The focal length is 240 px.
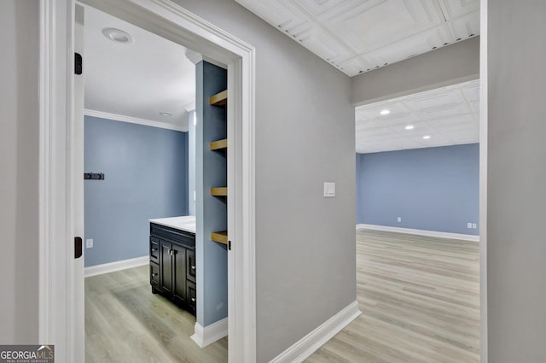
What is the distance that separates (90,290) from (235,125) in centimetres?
327

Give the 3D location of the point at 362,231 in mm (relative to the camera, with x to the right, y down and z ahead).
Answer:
(2775, 1567, 7570)

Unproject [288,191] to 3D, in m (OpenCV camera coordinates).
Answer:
(0.12, 0.08, 1.80)

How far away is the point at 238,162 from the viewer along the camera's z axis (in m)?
1.51

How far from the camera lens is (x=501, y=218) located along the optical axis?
71cm

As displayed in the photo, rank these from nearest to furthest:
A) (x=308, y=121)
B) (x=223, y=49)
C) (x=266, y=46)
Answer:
(x=223, y=49) < (x=266, y=46) < (x=308, y=121)

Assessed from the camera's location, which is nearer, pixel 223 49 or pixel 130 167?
pixel 223 49

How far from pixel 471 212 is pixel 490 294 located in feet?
23.8

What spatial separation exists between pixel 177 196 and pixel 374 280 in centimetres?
383

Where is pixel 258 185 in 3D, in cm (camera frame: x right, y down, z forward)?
(-10, 3, 158)

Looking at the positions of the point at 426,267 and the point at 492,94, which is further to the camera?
the point at 426,267

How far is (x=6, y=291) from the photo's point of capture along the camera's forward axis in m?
0.78

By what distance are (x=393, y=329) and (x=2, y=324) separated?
2.67 m

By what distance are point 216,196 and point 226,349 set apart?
1271 mm

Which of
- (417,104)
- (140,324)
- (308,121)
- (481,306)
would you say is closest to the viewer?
(481,306)

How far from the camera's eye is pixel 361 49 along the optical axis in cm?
199

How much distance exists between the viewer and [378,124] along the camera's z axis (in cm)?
442

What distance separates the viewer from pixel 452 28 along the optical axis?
1734mm

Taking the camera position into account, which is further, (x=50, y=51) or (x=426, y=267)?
(x=426, y=267)

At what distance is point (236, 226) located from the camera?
152cm

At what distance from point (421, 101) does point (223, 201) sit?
2875mm

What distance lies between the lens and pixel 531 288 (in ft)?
1.89

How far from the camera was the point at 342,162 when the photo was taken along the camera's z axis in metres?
2.40
